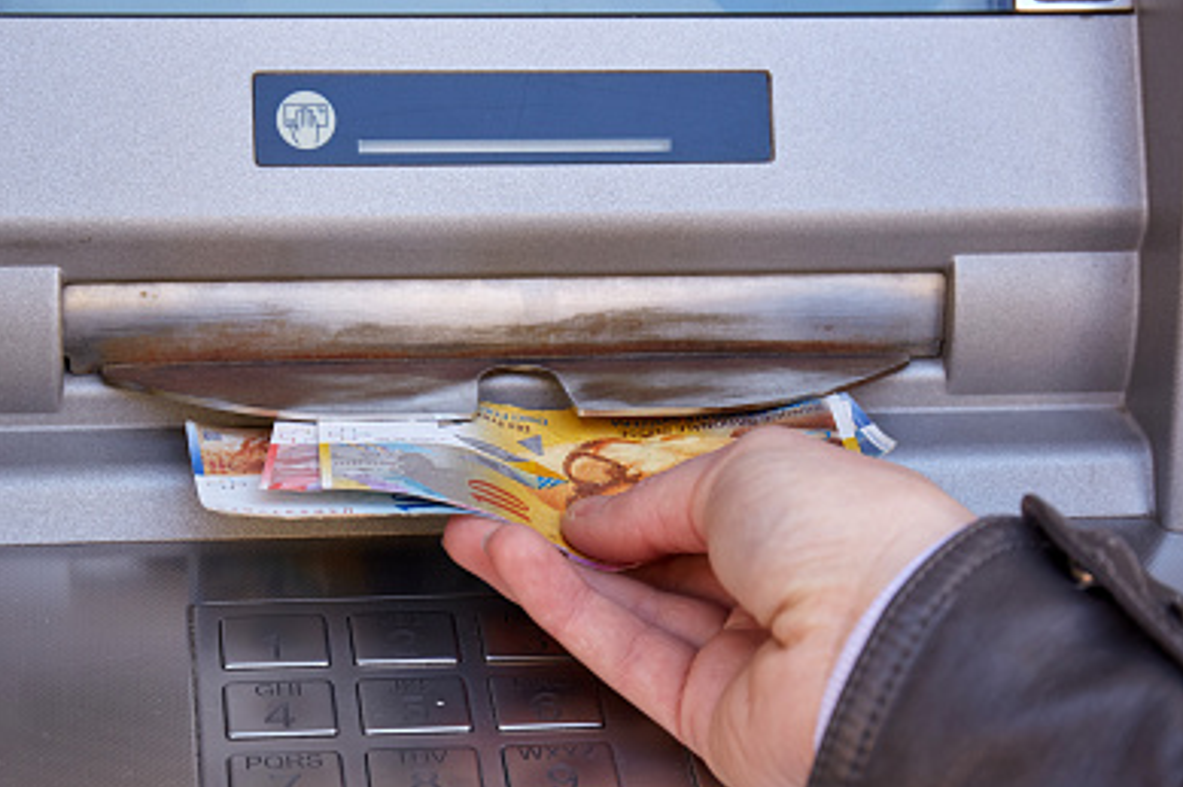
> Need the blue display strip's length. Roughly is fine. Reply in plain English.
I'd put the blue display strip at 4 in.
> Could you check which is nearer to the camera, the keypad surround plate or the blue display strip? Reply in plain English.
It looks like the keypad surround plate is nearer.
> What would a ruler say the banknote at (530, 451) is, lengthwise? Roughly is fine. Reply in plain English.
It's about 5 in long.
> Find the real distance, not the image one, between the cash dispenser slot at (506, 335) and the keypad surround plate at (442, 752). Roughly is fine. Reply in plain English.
approx 5 in
